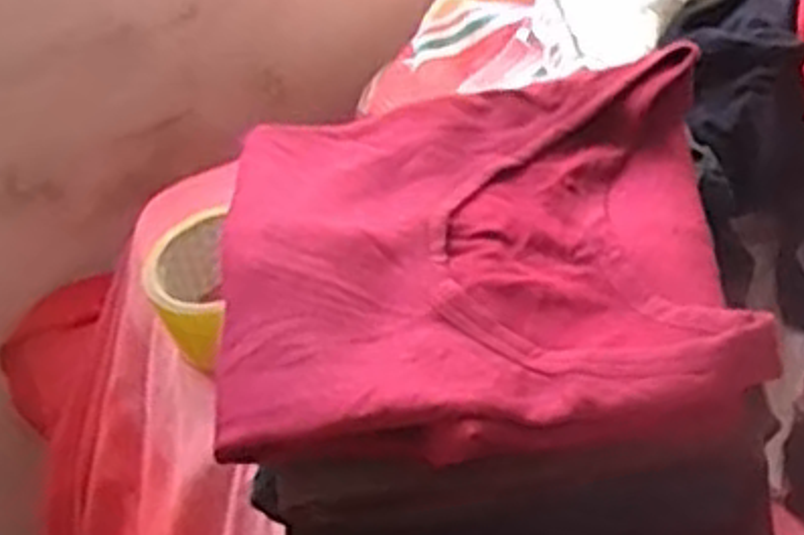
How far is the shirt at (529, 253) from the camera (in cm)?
56.2
